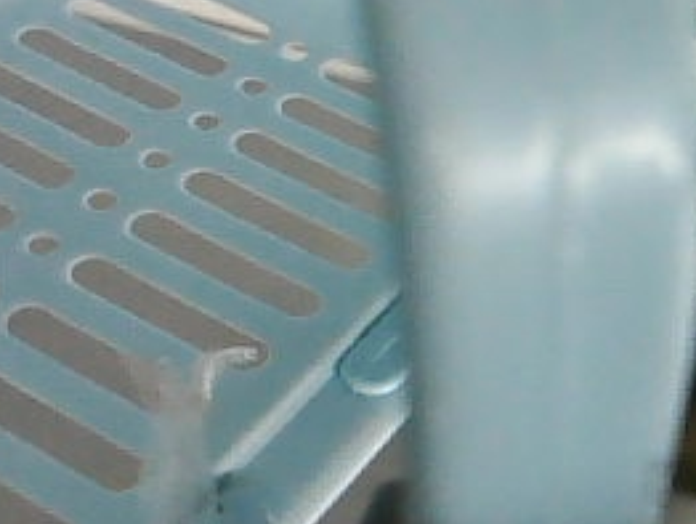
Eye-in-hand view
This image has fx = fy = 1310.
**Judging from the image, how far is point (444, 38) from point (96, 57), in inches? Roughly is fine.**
12 inches

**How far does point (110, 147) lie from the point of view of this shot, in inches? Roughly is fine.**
13 inches

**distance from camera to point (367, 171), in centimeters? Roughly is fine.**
34 centimeters

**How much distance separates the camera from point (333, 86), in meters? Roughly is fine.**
0.36 meters

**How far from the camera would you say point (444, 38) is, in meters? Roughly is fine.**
0.07 meters

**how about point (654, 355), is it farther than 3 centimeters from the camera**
Yes

